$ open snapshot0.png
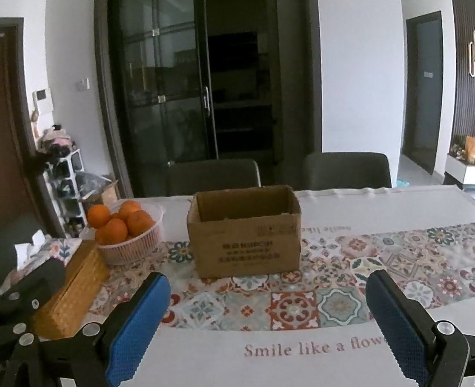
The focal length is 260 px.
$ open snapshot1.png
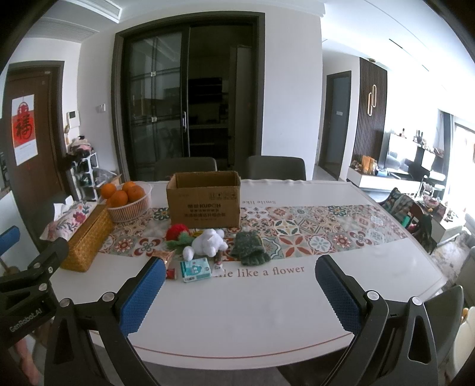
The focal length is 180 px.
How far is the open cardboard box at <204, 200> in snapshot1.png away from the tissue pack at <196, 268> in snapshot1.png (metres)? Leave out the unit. 0.22
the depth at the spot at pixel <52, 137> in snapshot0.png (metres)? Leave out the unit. 1.69
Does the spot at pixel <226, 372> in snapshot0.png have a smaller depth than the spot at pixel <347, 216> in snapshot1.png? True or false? true
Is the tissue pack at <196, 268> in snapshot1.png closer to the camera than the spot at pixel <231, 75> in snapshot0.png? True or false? true
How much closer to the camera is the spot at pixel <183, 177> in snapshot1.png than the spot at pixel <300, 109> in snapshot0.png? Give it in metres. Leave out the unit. 1.14
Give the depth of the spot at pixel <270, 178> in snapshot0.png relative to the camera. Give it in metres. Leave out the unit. 2.10
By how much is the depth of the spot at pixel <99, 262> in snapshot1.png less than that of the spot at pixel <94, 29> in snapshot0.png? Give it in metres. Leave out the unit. 1.04
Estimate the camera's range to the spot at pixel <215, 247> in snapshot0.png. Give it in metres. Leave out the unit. 0.54
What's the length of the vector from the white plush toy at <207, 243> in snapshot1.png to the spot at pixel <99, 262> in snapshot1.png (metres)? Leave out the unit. 0.37
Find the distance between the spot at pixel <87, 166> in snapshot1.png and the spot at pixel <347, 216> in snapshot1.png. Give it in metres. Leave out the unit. 2.32
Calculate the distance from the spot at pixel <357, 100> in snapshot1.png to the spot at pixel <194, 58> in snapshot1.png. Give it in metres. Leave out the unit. 2.48
